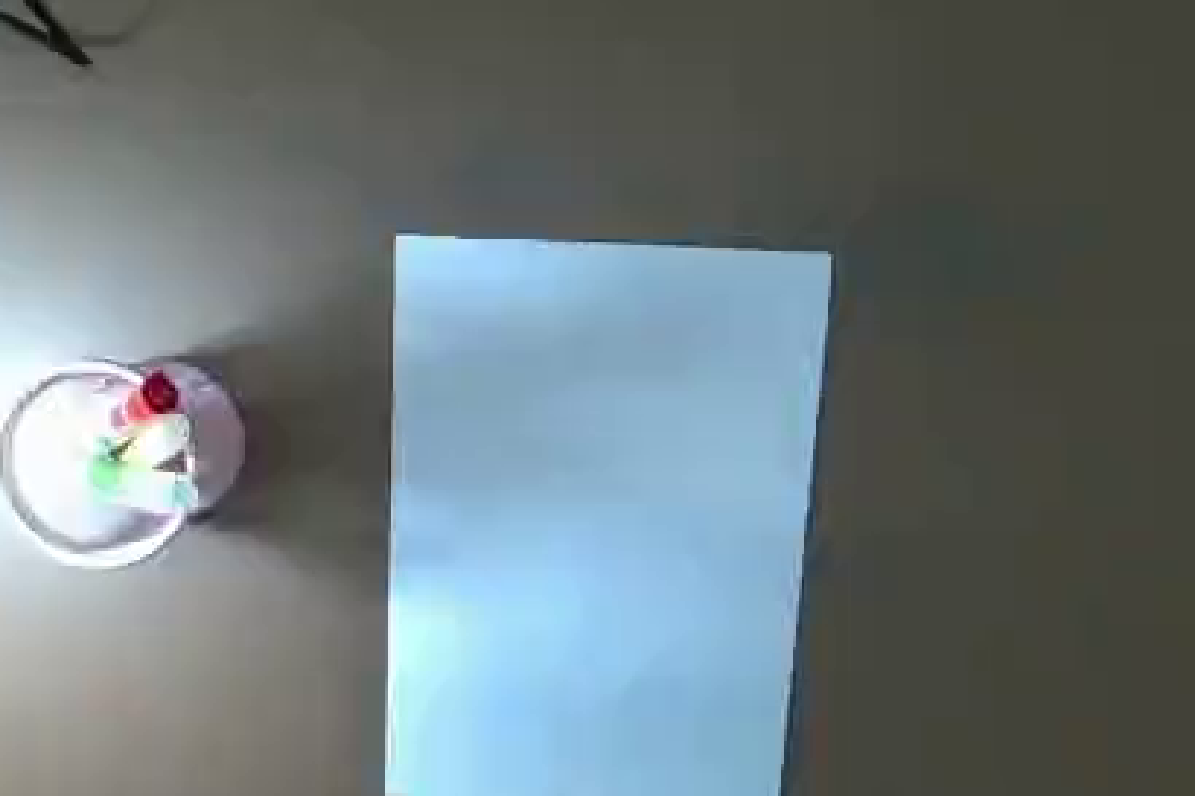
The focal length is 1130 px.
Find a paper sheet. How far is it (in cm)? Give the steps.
Pixel: (604, 526)
Endpoints: (393, 518), (809, 539)
Size in the image = √((809 − 393)² + (539 − 518)²) = 417 px
Actual size ≈ 21.2 cm
Distance from the camera = focal length × actual size / size in the image = 1130 × 21.2 / 417 = 57.4 cm
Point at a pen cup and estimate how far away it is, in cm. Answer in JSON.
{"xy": [115, 459], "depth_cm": 52.7}
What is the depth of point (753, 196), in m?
0.54
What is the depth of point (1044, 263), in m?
0.55
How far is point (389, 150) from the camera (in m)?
0.54
